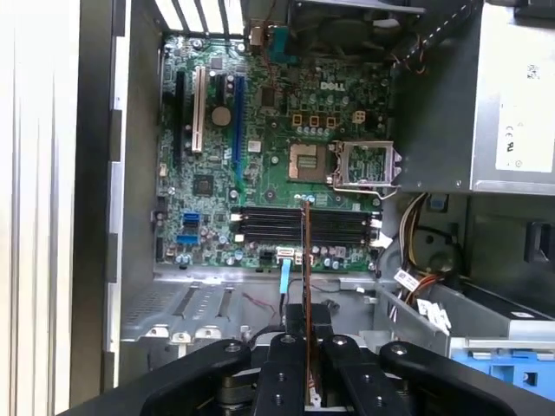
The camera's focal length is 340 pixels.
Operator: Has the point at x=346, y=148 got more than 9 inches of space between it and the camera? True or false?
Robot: True.
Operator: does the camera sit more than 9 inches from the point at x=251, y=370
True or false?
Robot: False.
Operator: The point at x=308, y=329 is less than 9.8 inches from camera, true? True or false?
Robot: True.
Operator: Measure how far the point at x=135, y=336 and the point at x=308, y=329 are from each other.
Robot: Approximately 5.9 inches.
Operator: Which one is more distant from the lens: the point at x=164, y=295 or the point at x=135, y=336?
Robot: the point at x=164, y=295
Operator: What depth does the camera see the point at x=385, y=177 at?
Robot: Roughly 14.1 inches from the viewpoint.
